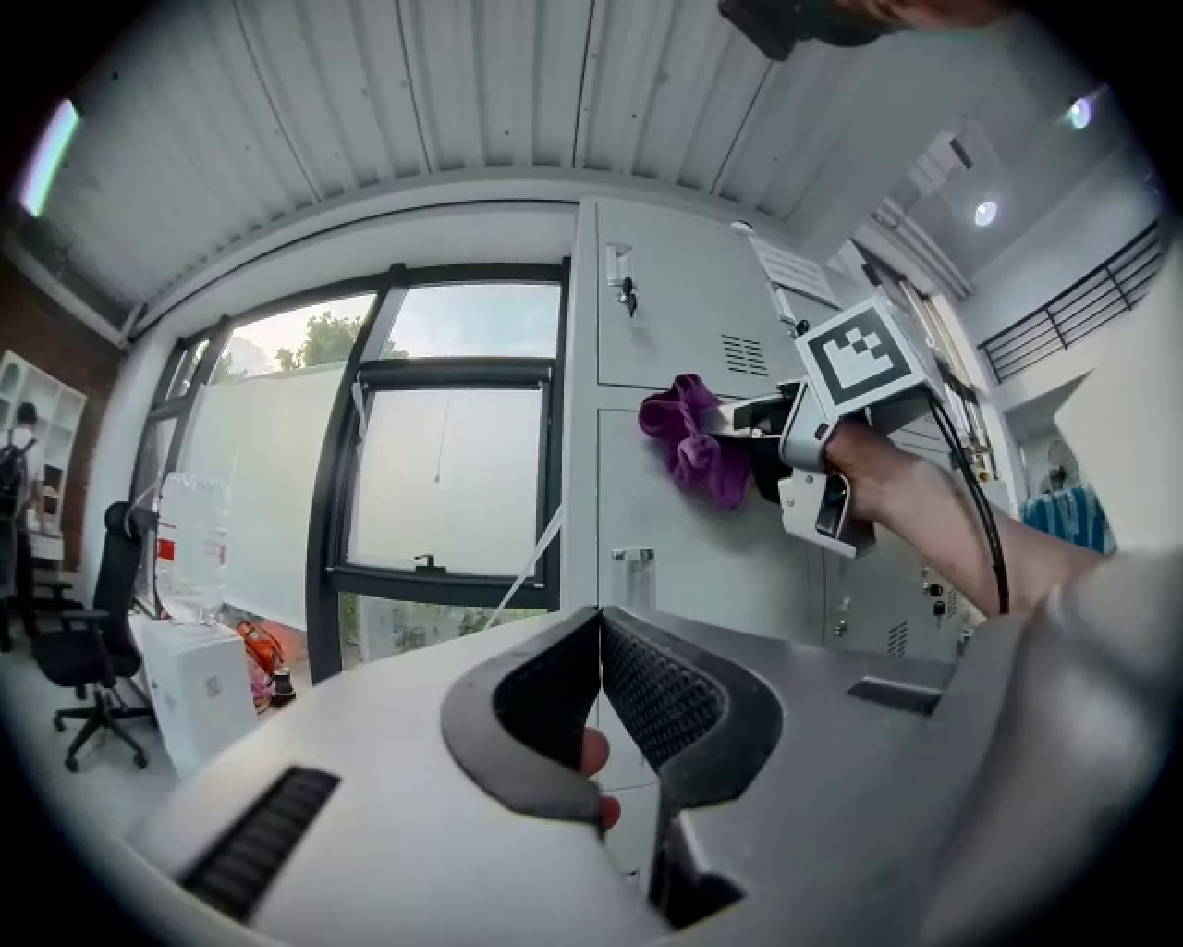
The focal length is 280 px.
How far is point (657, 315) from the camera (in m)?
0.34
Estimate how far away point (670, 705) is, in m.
0.07
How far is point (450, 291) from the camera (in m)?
1.23
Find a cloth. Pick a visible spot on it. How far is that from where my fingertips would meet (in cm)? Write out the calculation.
Where the fingertips would meet: at (611, 600), depth: about 11.0 cm
Cloth: at (708, 465), depth: about 23.1 cm
Forward = object depth - fingertip depth = 23.1 - 11.0 = 12.1 cm
Right of the fingertips: about 9.3 cm
Down from the fingertips: about -5.9 cm
Straight-line distance = sqrt(forward^2 + right^2 + down^2) = sqrt(12.1^2 + 9.3^2 + (-5.9)^2) = 16.4 cm
